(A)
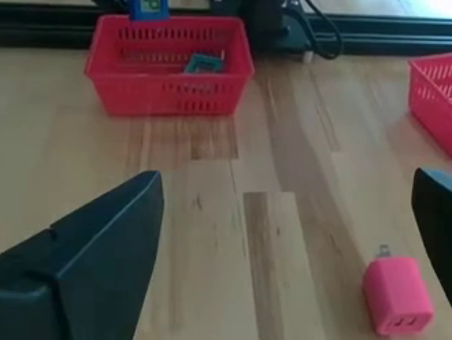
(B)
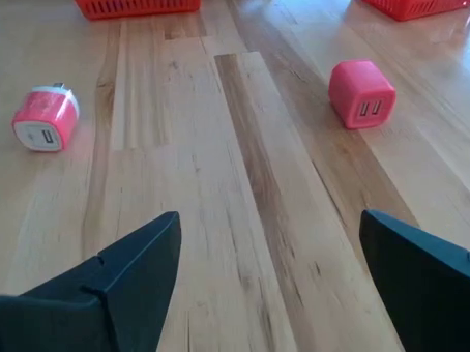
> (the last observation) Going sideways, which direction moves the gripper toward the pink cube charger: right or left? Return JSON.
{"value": "left"}
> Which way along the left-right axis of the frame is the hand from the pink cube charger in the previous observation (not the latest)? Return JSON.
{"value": "left"}
